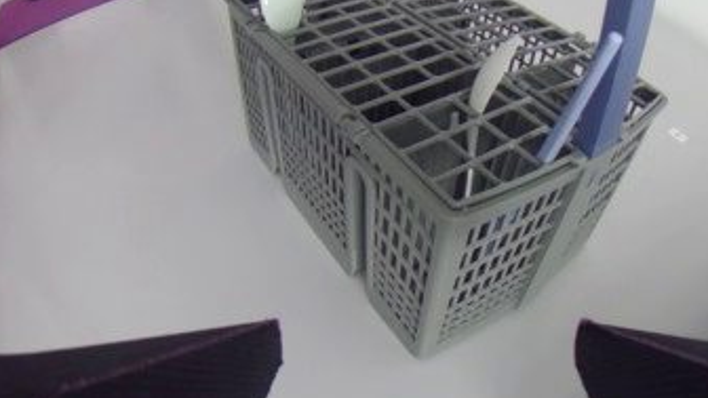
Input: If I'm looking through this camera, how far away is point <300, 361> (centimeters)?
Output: 23.7 centimeters
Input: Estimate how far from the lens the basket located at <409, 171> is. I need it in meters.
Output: 0.161 meters
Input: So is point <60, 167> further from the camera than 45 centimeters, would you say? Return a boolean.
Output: False
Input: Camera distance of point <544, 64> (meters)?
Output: 0.210 meters
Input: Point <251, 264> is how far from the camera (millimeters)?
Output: 280 millimeters
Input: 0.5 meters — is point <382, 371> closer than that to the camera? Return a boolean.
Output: True
